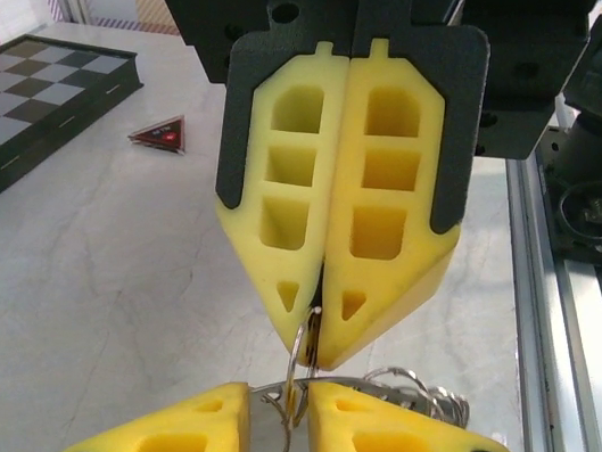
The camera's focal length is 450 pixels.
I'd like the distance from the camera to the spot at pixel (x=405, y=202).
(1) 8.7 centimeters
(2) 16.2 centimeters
1
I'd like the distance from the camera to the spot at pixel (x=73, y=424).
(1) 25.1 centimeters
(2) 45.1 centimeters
1
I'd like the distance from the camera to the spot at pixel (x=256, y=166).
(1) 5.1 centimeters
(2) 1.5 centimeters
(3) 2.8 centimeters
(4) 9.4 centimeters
4
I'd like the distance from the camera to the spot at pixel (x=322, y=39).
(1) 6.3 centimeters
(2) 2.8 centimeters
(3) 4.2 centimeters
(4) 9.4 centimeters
4
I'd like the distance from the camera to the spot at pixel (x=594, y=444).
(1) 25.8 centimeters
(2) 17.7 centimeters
1
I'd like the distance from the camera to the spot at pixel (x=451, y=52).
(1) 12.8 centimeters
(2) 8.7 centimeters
2
